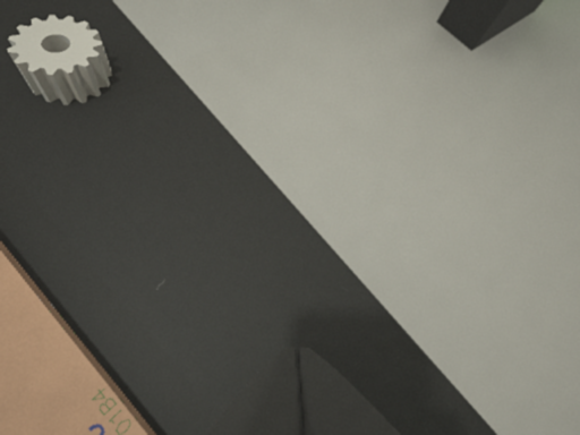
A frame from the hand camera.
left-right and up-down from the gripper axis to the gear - left 9.8 cm, then up 10.5 cm
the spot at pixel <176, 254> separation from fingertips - 6.3 cm
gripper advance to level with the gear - 4.4 cm
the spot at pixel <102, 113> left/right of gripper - left
